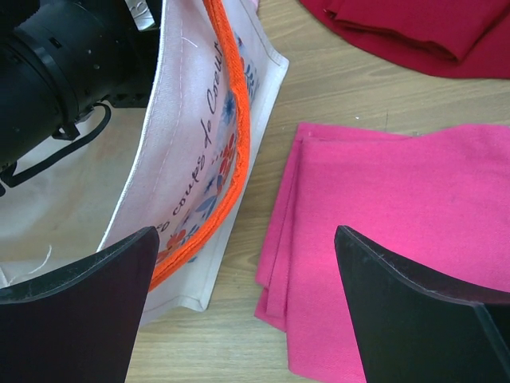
- Which way should the camera turn, left or right, for the pink cloth seen at column 406, row 191 to still be visible after whatever is at the centre of the current view has left the frame?
- Right.
- Turn this picture through a half turn: is the pink cloth seen at column 406, row 191 then on the right or left of it?
- Left.
